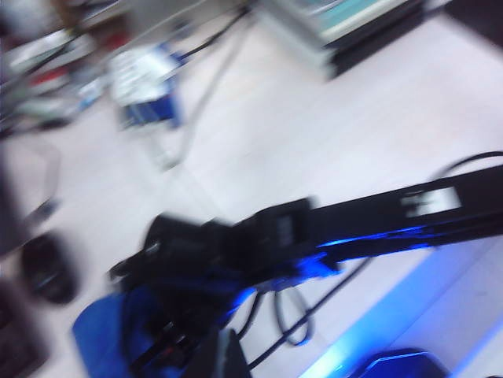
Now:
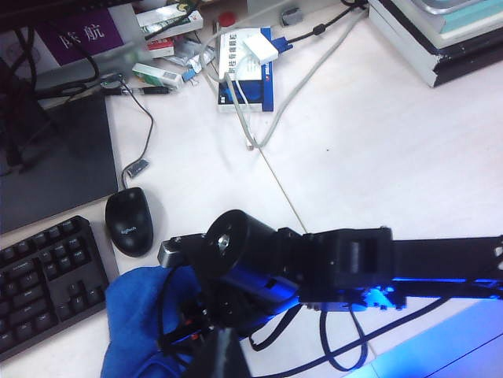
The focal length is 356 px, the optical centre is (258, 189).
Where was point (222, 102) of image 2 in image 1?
[129, 125]
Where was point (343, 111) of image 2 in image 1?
[252, 114]
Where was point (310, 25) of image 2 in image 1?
[203, 36]
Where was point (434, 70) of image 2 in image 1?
[329, 63]
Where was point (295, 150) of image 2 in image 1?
[213, 160]
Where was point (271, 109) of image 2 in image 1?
[182, 123]
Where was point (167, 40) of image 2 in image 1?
[54, 71]
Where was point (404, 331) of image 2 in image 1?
[348, 312]
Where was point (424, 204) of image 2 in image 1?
[342, 188]
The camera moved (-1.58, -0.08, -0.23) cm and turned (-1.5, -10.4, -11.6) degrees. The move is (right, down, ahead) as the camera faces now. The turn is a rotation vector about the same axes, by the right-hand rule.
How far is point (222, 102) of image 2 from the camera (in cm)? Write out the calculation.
In image 1: (129, 125)
Lens distortion: small
Corrected for the turn = (129, 125) rotated by (1.5, 10.4, 11.6) degrees = (213, 101)
Parallax in x = 213 − 222 = -9 px, too small to triangulate
Estimated depth ≈ 61.8 cm
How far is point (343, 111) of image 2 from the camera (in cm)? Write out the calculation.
In image 1: (252, 114)
Lens distortion: small
Corrected for the turn = (252, 114) rotated by (1.5, 10.4, 11.6) degrees = (334, 110)
Parallax in x = 334 − 343 = -9 px, too small to triangulate
Estimated depth ≈ 62.2 cm
